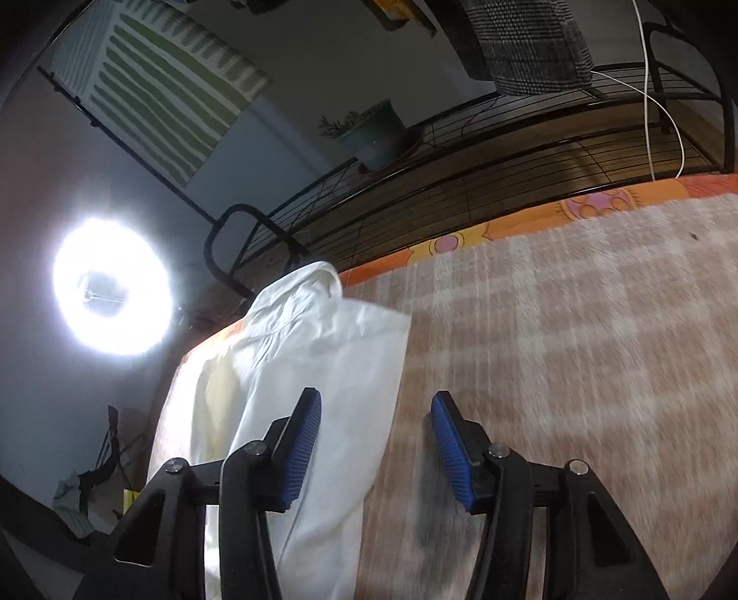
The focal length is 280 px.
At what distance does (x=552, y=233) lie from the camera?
0.399 ft

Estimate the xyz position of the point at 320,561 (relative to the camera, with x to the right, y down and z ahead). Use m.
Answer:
(-0.024, 0.114, 0.098)

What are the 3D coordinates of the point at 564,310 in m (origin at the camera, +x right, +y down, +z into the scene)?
(0.082, -0.004, 0.101)

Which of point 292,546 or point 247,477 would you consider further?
point 292,546

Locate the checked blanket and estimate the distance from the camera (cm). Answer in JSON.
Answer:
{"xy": [576, 323], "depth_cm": 9.5}

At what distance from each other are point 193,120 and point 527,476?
0.784m

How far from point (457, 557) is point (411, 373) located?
0.086m

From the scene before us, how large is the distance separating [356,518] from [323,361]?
0.088 meters

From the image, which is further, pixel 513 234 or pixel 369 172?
pixel 369 172

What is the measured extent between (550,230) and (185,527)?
0.628 ft

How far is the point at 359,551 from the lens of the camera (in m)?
0.095

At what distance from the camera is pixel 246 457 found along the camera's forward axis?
0.071m

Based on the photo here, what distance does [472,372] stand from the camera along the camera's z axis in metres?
0.114

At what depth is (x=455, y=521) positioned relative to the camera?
8.4cm

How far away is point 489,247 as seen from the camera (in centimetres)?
14.3

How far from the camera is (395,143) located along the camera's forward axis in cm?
49.8

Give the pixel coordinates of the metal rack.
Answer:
(507, 153)

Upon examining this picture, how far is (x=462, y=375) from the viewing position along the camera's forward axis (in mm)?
117

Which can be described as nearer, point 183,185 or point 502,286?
point 502,286
